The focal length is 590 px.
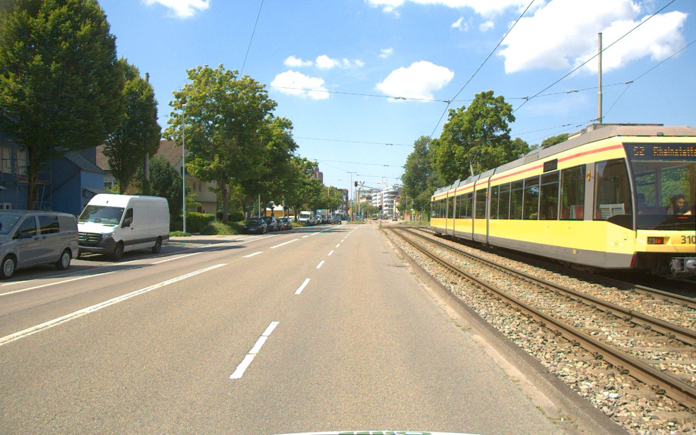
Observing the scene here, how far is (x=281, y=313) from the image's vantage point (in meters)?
9.25

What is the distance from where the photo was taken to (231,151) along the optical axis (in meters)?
52.7

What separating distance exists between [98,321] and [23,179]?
25.1m

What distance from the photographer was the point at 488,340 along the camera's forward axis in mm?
7572

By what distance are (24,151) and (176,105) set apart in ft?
80.8

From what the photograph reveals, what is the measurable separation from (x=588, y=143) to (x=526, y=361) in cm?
960

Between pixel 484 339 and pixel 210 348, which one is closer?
pixel 210 348

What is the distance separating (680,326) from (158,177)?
45223mm

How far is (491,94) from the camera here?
248 feet

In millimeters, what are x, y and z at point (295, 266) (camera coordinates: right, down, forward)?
(-1775, 1540, 17792)

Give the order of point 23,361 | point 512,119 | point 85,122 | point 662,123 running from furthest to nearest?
point 512,119
point 85,122
point 662,123
point 23,361

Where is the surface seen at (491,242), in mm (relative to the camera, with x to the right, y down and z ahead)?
(5682, 1109, 24091)

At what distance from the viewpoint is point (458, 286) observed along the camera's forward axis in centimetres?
1273

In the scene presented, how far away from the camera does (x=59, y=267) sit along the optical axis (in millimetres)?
20006

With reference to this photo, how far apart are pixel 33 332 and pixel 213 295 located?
13.1 ft

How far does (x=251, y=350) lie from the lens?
667 cm

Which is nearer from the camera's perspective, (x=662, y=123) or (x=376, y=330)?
(x=376, y=330)

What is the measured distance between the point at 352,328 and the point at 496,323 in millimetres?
2073

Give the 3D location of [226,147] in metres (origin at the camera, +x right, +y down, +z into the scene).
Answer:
(-11.96, -5.98, 55.20)

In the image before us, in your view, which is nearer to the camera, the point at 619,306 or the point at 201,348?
the point at 201,348

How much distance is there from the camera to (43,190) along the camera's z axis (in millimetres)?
32451

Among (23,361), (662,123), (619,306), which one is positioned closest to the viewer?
(23,361)

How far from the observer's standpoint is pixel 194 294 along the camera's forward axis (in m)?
11.4
